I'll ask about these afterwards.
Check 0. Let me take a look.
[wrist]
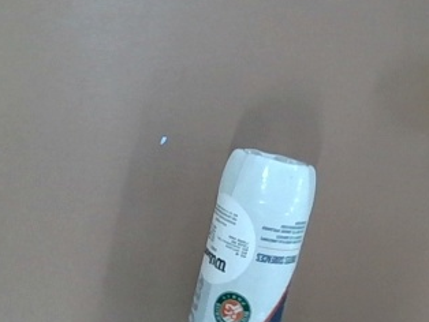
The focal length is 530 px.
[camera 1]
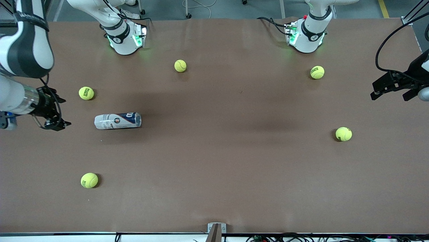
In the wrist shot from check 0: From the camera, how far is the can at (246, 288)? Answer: The camera is 39.5 cm from the can at (246, 288).
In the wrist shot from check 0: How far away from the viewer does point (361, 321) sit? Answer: It's 48.2 cm away.
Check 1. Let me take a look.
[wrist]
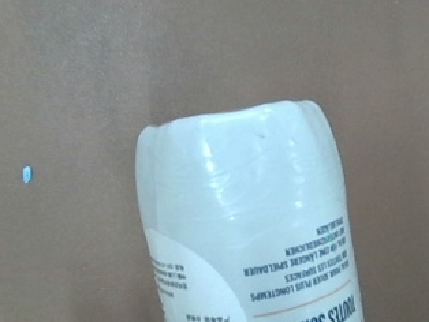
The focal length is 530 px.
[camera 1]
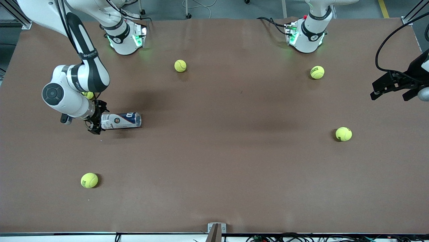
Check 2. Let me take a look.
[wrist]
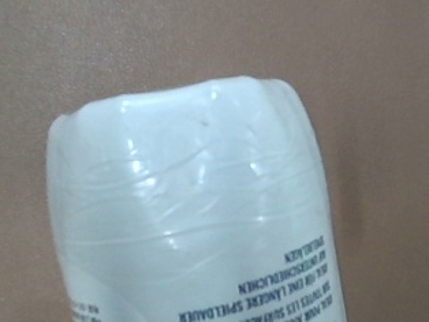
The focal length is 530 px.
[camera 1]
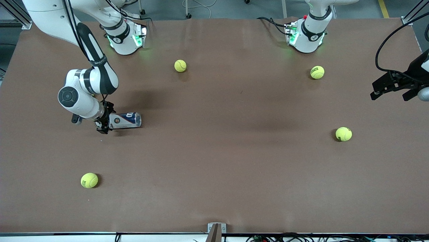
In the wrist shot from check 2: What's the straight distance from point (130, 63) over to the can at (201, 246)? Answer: Just about 8.6 cm.
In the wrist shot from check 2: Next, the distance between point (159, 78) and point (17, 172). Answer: About 5.7 cm.
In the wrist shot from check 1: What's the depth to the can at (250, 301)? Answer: 16.5 cm.
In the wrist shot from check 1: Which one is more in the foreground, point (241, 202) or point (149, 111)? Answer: Should be point (241, 202).
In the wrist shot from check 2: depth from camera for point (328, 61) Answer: Its depth is about 18.2 cm.
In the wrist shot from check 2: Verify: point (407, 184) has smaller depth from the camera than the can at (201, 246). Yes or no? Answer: no
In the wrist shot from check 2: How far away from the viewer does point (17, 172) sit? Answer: Estimated at 18.2 cm.
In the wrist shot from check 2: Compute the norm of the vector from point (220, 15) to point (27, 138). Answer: approx 7.7 cm
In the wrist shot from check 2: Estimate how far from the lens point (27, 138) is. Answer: The camera is 18.2 cm from point (27, 138).
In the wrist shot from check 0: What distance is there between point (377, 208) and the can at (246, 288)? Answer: Around 15.2 cm.
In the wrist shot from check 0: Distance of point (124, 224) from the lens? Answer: 44.9 cm from the camera.
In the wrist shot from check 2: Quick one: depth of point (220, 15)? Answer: The camera is 18.1 cm from point (220, 15).
